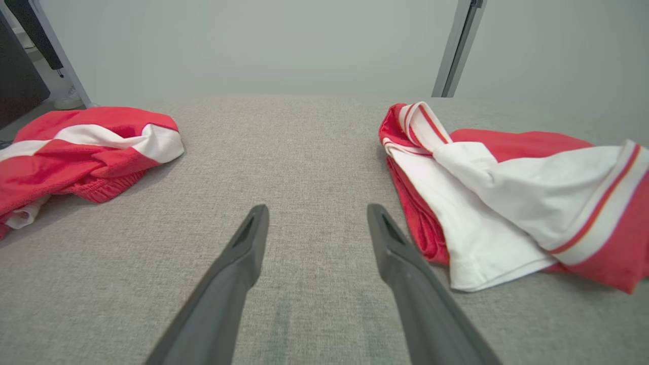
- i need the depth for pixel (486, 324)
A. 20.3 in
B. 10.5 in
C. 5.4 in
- C
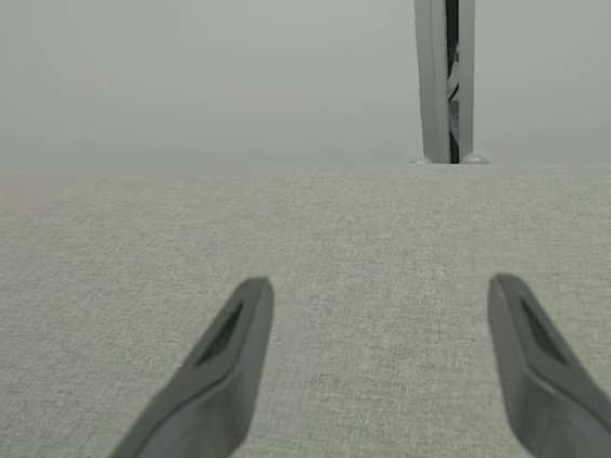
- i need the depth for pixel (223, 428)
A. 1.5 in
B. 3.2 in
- B
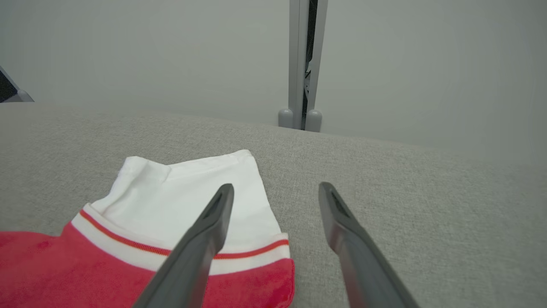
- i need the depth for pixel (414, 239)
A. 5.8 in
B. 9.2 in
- A
